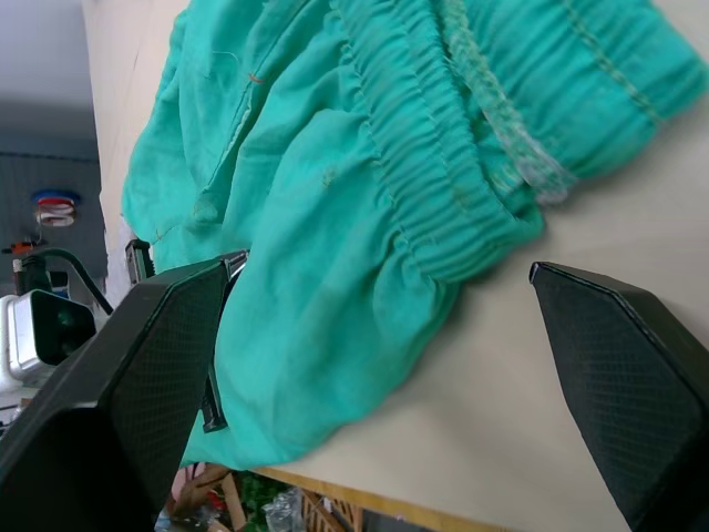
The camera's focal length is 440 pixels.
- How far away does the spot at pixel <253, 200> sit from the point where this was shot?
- around 16.8 cm
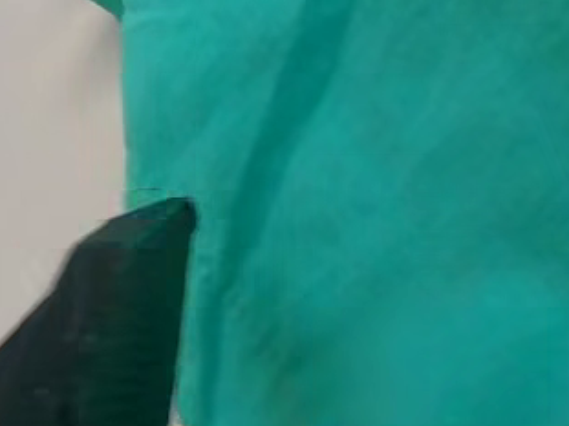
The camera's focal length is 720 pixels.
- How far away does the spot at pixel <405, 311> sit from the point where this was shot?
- around 9.3 cm
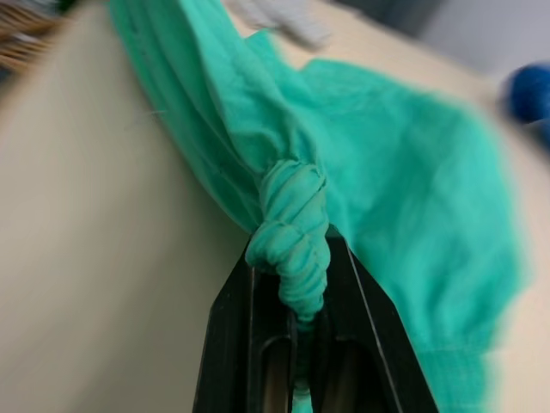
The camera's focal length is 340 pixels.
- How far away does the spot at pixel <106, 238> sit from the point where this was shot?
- around 14.3 cm
